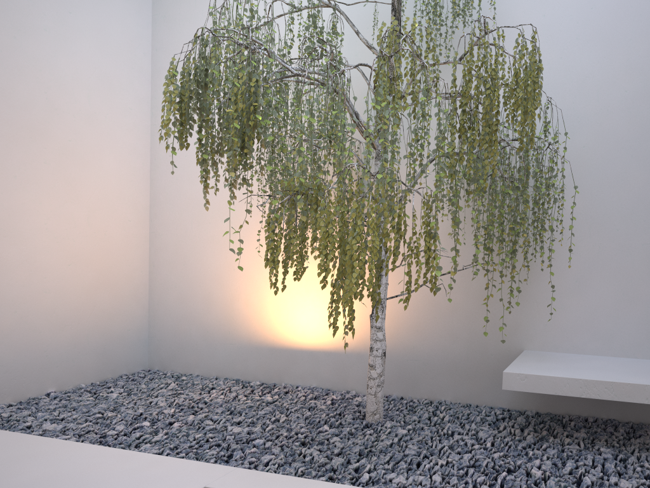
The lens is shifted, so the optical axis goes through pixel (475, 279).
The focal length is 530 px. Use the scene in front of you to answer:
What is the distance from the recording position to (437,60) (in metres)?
2.58

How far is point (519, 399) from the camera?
3665 mm

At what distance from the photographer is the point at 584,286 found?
3514mm

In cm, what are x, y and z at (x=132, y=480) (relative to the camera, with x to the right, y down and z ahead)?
(-150, 89, 237)

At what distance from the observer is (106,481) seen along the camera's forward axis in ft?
7.70

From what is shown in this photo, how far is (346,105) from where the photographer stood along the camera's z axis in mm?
3021

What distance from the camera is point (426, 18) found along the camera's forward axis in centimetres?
372

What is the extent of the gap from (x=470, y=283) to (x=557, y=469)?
145 cm

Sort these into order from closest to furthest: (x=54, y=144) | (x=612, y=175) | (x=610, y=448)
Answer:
(x=610, y=448)
(x=612, y=175)
(x=54, y=144)

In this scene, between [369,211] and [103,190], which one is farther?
[103,190]

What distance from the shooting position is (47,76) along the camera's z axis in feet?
11.8

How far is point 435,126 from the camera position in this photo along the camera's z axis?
374cm

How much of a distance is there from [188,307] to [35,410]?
1236mm

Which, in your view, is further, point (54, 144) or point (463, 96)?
point (54, 144)

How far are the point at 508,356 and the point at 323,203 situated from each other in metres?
1.85

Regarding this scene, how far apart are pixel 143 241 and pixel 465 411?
3053 millimetres

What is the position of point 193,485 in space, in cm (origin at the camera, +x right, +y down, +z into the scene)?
(-121, 90, 233)

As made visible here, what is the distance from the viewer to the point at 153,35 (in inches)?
171

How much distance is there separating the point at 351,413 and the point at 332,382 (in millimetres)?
635

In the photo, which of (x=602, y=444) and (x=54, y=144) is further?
(x=54, y=144)

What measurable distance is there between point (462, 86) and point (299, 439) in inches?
81.1

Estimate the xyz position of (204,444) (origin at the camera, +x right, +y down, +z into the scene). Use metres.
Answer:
(-1.45, 0.89, 2.89)

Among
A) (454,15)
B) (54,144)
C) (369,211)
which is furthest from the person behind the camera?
(54,144)
